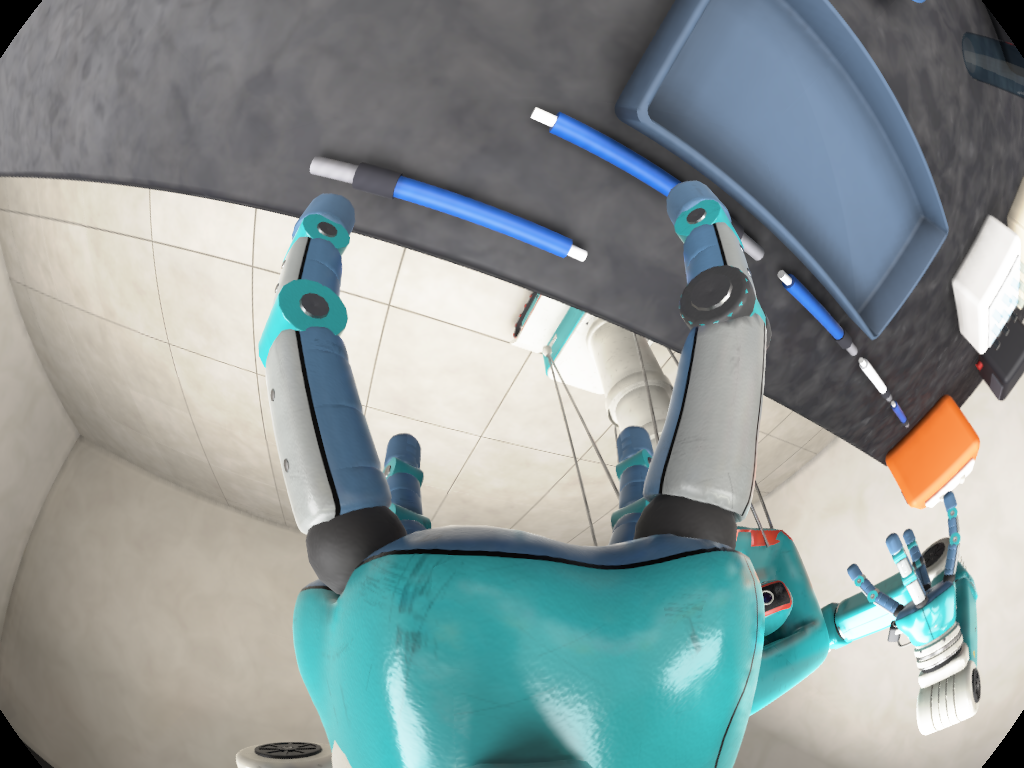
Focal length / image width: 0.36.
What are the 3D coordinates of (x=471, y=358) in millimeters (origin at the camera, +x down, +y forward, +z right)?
(-97, 1384, -154)

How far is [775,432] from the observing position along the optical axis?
1.865 metres

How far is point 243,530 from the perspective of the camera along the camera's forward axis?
7.381 ft

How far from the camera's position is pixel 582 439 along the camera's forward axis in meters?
1.760

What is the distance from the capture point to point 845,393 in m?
0.403

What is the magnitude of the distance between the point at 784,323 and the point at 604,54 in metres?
0.316

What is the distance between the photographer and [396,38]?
149mm

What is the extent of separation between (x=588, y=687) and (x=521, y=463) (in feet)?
6.208

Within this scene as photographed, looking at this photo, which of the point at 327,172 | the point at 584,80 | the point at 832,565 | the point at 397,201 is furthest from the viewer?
the point at 832,565

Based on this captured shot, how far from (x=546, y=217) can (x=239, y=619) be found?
3147 mm

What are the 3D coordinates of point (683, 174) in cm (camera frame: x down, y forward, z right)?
(-15.6, 22.0, 12.7)

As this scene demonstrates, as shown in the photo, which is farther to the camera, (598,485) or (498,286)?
(598,485)

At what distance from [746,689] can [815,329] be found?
0.447 m

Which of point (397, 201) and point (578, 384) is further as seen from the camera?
point (578, 384)

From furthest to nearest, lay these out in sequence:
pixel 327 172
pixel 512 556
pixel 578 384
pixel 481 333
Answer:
pixel 481 333, pixel 578 384, pixel 327 172, pixel 512 556

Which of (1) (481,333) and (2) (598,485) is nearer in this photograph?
(1) (481,333)

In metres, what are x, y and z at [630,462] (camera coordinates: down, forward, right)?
(0.032, 0.140, 0.048)

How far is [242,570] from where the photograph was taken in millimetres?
2033

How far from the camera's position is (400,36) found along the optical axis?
149 millimetres

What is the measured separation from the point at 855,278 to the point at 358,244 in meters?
1.208

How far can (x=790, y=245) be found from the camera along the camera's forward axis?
0.220 metres

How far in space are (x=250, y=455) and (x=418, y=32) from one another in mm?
2345

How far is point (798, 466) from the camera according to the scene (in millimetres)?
2232
